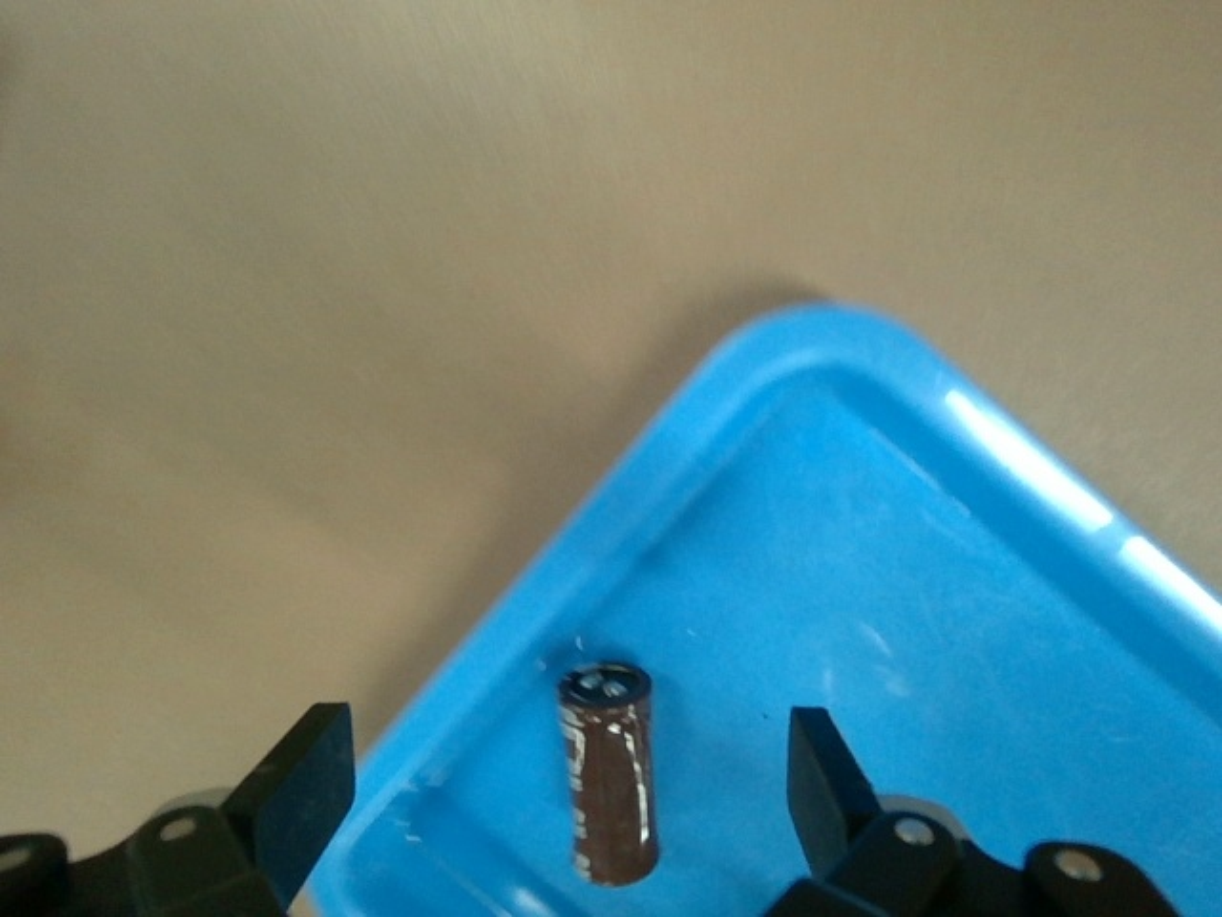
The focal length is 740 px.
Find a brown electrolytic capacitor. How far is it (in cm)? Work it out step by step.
Location: (613, 776)
Endpoints: (568, 777), (652, 773)
Size in pixels = √((652 - 568)² + (777 - 773)²) = 84 px
Real size ≈ 2.5 cm
Distance from the camera = focal length · real size / size in pixels = 740 · 2.5 / 84 = 22.0 cm
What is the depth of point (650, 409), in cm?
22.0
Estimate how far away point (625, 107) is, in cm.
20.4
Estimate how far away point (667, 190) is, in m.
0.207
